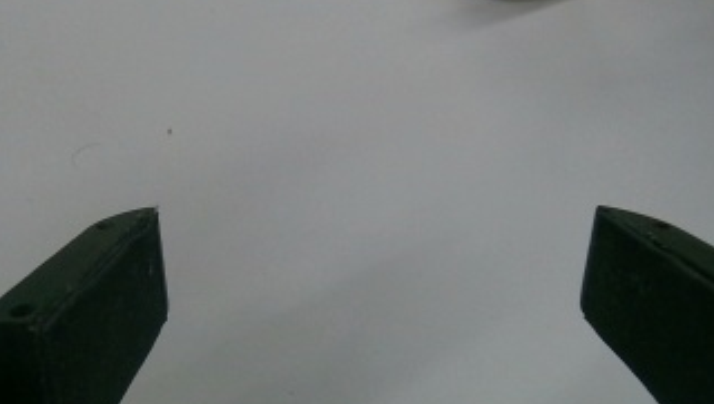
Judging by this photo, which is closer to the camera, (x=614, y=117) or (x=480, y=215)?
(x=480, y=215)

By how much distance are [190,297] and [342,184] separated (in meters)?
0.077

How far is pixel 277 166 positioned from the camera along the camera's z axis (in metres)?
0.206

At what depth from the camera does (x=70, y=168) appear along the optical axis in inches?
7.55

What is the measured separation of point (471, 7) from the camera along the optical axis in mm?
299

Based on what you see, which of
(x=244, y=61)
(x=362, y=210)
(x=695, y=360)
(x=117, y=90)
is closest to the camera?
(x=695, y=360)

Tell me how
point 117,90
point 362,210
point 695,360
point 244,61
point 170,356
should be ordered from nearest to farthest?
1. point 695,360
2. point 170,356
3. point 362,210
4. point 117,90
5. point 244,61

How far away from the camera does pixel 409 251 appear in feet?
0.622

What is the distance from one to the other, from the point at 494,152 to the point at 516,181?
0.059 feet

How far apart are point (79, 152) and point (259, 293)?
10.3 cm

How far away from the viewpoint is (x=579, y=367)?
0.171 m

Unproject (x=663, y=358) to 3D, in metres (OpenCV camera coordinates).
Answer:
(0.050, 0.026, 0.082)

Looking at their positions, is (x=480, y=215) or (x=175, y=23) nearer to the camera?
(x=480, y=215)

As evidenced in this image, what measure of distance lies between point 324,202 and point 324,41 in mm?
109

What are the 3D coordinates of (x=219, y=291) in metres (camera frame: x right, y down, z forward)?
(-0.049, 0.032, 0.169)

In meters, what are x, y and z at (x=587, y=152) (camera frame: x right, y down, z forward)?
(0.108, -0.023, 0.234)

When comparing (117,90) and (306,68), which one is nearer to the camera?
(117,90)

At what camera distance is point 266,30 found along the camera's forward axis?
262mm

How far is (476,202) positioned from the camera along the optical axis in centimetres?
20.8

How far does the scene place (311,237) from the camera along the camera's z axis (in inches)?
7.38

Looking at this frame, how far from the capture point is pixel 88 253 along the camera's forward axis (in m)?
0.068

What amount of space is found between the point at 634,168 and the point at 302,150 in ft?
0.504

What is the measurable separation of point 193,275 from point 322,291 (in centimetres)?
4.7
